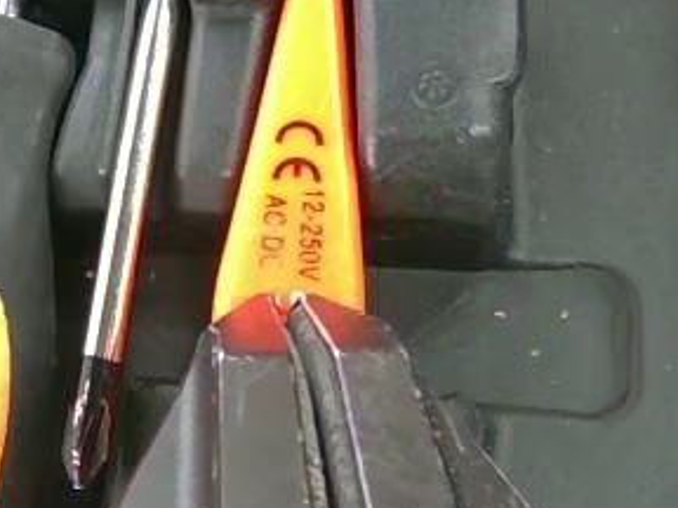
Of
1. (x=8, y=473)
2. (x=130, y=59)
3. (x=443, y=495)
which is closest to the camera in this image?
(x=443, y=495)

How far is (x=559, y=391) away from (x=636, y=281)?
0.057ft

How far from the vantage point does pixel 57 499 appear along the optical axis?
4.29 inches

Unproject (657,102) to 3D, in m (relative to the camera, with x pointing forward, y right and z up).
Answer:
(0.131, 0.042, 0.020)

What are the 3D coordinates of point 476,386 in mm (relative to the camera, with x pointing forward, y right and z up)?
(121, 17, -17)

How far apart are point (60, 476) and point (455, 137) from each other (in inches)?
2.45

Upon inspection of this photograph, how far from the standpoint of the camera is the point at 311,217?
0.109 metres

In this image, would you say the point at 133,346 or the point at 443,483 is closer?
the point at 443,483

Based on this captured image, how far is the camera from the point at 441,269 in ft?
0.412

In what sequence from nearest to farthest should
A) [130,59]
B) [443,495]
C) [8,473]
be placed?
[443,495] → [8,473] → [130,59]

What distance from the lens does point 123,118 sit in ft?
0.387

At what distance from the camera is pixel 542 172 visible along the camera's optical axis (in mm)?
129

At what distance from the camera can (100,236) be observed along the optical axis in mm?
119

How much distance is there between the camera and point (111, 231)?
11.2 centimetres

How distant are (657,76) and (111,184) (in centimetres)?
7.5

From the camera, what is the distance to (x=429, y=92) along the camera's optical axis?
112 mm

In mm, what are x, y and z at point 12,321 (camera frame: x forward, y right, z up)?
(107, -39, -8)

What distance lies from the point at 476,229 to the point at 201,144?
0.117 ft

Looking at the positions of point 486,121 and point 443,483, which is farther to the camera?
point 486,121

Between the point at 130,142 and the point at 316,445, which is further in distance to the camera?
the point at 130,142

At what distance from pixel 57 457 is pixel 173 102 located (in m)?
0.048

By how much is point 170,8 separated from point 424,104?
0.123 feet

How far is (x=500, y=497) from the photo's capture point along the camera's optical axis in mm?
90
